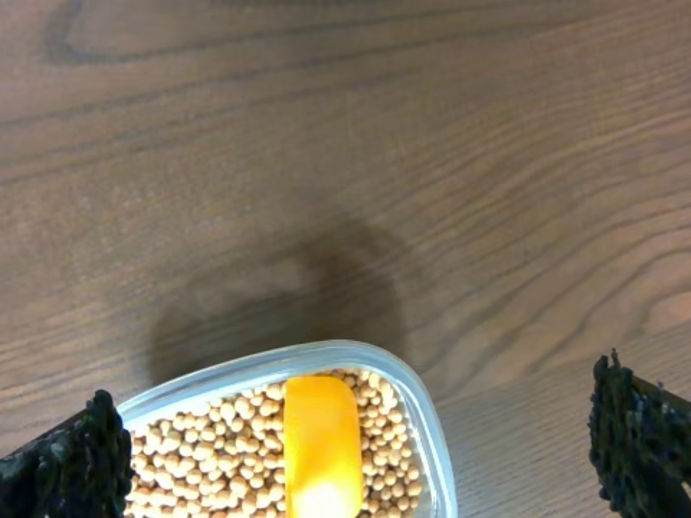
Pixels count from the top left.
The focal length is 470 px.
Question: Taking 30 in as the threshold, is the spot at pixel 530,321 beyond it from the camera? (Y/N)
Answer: N.

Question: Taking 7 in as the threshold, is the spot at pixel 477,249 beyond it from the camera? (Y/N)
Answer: Y.

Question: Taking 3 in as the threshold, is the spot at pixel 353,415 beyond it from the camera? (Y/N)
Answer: Y.

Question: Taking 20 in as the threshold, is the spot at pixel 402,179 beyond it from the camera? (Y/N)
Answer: N.

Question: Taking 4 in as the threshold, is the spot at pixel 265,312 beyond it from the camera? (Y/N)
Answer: Y.

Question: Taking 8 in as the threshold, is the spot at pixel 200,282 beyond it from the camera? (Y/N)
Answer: Y.

